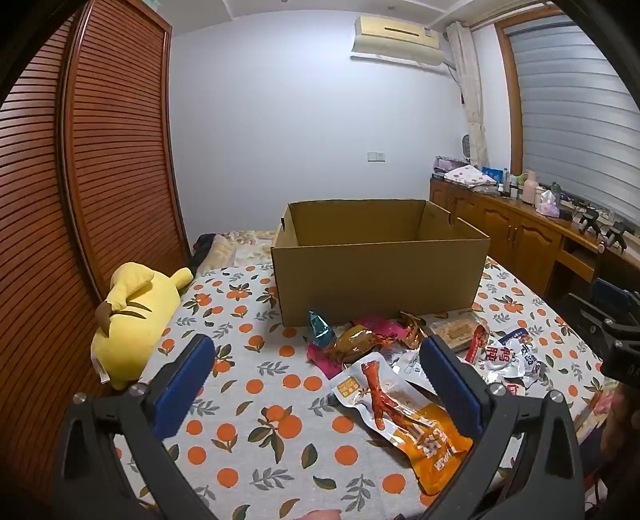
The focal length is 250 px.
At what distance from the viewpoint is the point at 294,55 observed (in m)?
1.539

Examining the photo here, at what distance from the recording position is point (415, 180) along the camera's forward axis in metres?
2.175

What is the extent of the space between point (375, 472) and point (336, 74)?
93.76 inches

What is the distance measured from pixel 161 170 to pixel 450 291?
1.251 metres

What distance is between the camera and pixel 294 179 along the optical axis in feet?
6.798

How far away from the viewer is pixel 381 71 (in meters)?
1.664

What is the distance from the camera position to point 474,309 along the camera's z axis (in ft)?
1.110

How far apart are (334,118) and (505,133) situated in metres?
1.510

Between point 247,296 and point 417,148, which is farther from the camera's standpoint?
point 417,148

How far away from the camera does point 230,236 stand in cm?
131.9

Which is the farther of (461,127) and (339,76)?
(461,127)

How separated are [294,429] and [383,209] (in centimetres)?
43.6

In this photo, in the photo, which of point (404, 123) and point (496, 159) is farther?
point (404, 123)

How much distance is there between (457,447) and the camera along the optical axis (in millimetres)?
150

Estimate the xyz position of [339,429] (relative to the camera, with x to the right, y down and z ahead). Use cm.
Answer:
(2.0, 15.6, 19.7)

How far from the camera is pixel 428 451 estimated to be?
0.504ft

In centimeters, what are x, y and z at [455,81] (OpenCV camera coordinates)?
(140.4, -188.7, 169.0)

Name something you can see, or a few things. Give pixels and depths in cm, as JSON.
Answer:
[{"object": "open cardboard box", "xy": [380, 272], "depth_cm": 30.0}, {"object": "orange chicken-foot packet", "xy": [400, 408], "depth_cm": 19.7}]
